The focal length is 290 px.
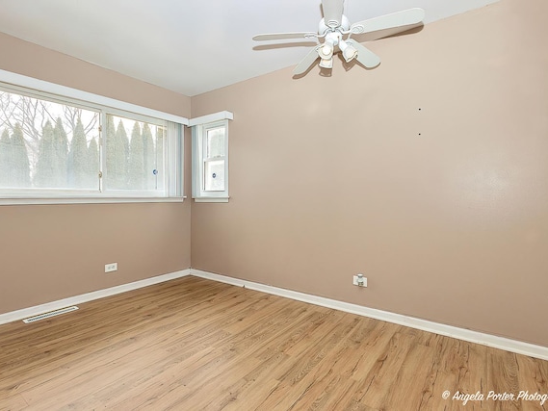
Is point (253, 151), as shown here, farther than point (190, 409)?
Yes

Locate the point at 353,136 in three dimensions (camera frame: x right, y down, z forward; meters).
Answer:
(0.82, -0.71, 2.94)

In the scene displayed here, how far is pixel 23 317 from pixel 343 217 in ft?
11.0

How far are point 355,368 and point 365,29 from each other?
2298 millimetres

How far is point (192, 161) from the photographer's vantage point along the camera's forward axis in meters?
4.37

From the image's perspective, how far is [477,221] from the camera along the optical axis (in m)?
2.35

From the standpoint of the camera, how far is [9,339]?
241cm

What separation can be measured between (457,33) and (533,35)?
1.66ft

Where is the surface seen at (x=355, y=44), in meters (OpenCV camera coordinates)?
(0.57, -1.11, 1.98)

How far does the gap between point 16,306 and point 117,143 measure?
2.00 m

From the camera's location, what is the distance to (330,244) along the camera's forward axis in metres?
3.12

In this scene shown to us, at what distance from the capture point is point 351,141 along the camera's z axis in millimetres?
2957

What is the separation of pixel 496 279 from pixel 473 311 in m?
0.32

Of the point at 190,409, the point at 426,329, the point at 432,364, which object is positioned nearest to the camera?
the point at 190,409

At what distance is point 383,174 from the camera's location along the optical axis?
9.09 feet

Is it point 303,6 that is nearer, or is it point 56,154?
point 303,6

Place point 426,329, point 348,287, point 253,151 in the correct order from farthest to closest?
point 253,151
point 348,287
point 426,329

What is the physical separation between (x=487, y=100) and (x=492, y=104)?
0.16ft

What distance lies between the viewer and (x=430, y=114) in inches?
99.6

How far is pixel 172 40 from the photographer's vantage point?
9.32 ft

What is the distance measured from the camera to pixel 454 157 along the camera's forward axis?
7.99 ft

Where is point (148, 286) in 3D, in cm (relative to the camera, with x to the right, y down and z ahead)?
(-168, 109, 385)

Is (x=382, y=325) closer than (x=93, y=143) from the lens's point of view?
Yes
